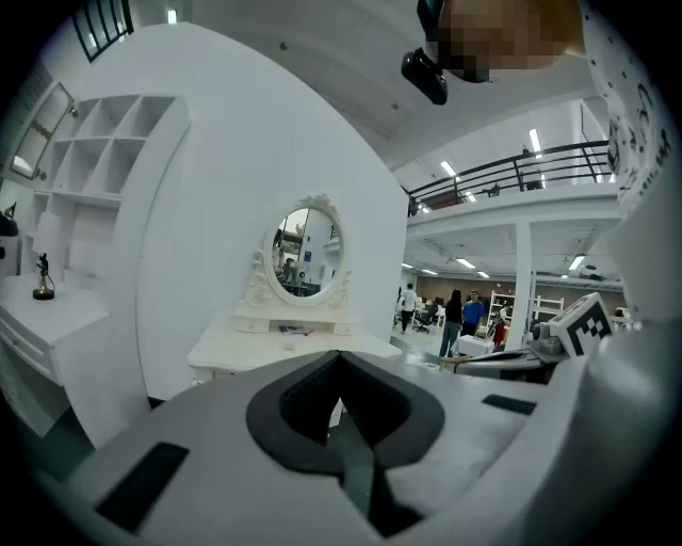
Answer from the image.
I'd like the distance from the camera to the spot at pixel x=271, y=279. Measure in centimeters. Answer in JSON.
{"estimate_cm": 86}
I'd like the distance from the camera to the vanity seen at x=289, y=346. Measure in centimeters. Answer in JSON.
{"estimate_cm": 67}
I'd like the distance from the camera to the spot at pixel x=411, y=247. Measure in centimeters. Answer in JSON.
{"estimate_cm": 471}
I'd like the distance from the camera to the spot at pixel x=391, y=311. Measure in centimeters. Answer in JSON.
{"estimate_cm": 142}
